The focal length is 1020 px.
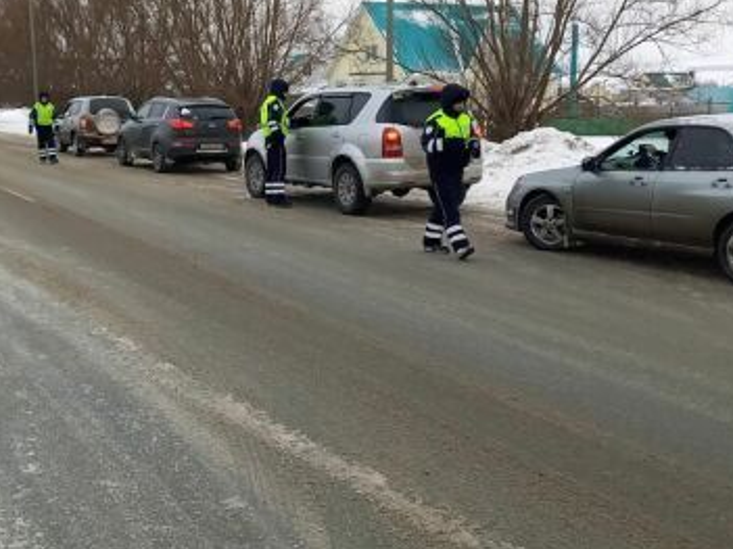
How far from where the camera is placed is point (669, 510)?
12.8ft

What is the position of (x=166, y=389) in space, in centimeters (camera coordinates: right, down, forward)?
(-104, 59, 521)

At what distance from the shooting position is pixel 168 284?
26.1 ft

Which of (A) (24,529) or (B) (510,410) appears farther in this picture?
(B) (510,410)

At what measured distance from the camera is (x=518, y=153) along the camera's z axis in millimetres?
17928

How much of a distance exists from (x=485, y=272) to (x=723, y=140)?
2.20 metres

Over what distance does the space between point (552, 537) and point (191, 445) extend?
5.33 feet

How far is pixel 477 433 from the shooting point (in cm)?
469

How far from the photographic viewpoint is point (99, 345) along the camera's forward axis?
19.9ft

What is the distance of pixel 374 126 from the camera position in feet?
41.6

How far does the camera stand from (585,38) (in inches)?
810

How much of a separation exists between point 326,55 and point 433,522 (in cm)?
2882

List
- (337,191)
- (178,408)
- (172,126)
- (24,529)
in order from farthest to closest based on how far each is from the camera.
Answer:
(172,126)
(337,191)
(178,408)
(24,529)

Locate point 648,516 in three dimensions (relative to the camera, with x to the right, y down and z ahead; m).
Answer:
(1.02, 0.88, 3.83)

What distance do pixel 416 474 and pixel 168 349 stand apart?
7.59 feet

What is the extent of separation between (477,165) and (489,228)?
161 cm

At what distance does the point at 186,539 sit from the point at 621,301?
486 cm

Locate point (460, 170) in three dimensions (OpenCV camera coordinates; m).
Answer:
(0.90, -1.01, 9.93)

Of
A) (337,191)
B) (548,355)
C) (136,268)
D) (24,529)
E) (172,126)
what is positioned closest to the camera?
(24,529)

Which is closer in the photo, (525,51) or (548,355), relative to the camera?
(548,355)

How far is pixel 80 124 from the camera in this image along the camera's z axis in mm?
25434

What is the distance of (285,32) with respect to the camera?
30.9 meters
